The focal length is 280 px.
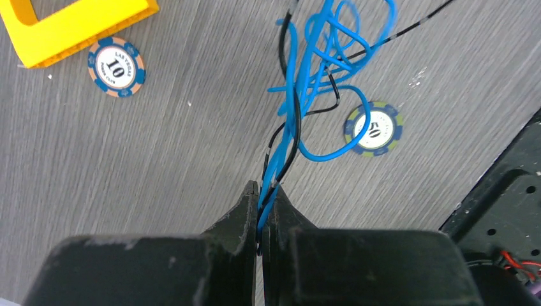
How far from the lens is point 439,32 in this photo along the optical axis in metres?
0.171

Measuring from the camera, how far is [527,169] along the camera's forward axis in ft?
0.646

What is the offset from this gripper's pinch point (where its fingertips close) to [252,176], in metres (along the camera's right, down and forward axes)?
(-0.010, -0.001, 0.064)

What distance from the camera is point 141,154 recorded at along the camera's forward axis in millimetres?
212

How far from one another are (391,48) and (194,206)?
186mm

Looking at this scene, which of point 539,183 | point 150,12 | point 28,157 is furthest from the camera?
point 28,157

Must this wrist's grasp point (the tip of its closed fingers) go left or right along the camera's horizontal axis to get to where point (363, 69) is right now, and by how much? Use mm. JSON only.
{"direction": "right", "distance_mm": 65}

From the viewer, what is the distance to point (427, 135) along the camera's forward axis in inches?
7.65

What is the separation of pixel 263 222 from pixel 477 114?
0.180 meters

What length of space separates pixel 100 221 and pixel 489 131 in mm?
313

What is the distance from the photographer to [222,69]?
0.187 m

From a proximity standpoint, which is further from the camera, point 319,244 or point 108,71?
point 108,71

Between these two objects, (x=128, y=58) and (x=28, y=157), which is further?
(x=28, y=157)

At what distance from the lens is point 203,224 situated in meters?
0.232

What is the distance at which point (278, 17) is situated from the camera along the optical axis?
17.4 cm

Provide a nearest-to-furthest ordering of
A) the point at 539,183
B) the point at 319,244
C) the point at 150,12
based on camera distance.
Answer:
the point at 319,244 < the point at 150,12 < the point at 539,183

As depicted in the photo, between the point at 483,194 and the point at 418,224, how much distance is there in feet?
0.169

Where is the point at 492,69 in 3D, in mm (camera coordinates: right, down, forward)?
(144, -55, 177)

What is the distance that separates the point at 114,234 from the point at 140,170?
0.233ft

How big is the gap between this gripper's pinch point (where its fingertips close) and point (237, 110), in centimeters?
7.1

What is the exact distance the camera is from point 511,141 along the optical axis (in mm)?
192

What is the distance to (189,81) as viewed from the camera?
0.191 metres

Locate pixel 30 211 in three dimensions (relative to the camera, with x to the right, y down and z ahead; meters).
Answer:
(-0.210, 0.051, 0.238)

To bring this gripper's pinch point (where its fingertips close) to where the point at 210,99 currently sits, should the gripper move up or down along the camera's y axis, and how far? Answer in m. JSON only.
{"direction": "up", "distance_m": 0.057}

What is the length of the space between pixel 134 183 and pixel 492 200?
0.277 meters

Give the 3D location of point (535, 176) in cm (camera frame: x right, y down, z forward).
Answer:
(18.5, 1.6, 19.1)
